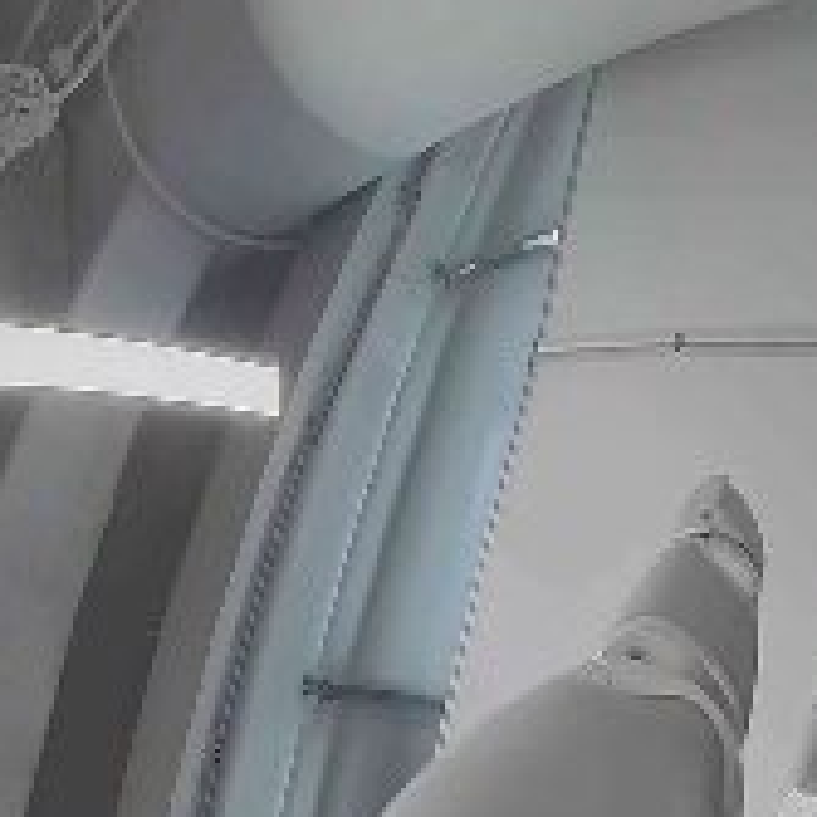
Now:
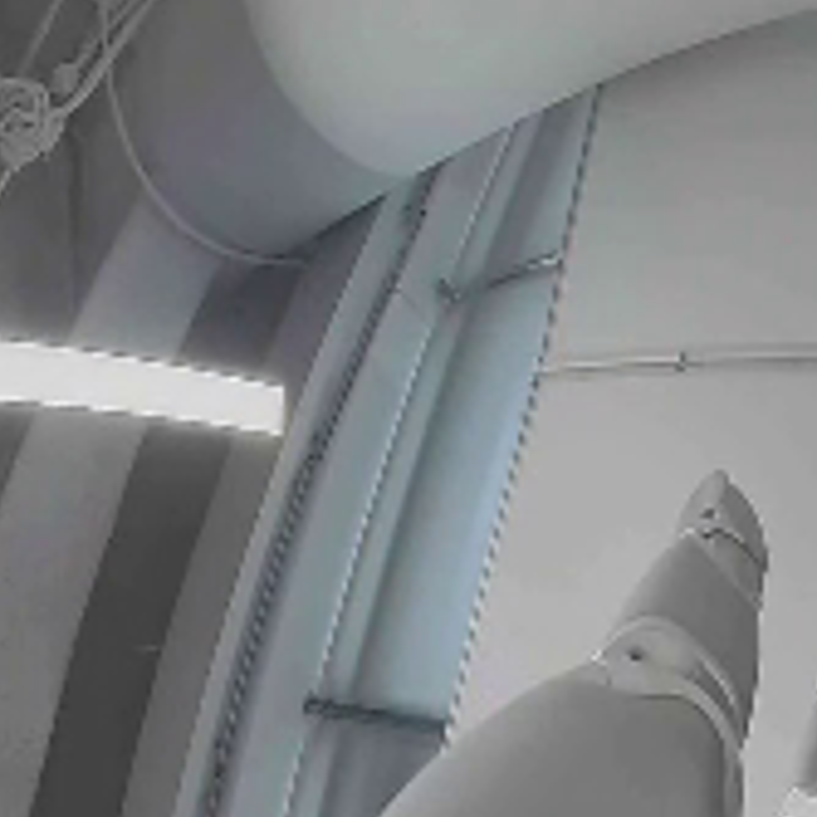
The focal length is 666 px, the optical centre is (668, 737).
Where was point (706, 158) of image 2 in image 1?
[703, 142]
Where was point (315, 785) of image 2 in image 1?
[313, 765]
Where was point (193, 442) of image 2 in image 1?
[189, 424]
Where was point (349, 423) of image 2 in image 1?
[345, 405]
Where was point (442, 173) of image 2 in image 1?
[438, 154]
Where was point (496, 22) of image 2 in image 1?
[493, 5]
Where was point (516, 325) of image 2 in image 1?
[512, 305]
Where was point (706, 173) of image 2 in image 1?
[703, 157]
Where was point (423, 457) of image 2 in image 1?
[419, 438]
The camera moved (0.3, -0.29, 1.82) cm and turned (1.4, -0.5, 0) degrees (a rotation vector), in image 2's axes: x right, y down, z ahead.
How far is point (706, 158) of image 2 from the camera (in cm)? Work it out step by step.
In image 1: (703, 142)
Lens distortion: too large to triangulate
Depth by eye ~ 131.9 cm
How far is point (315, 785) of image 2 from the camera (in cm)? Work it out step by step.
In image 1: (313, 765)
Lens distortion: too large to triangulate
Depth by eye ~ 188.9 cm
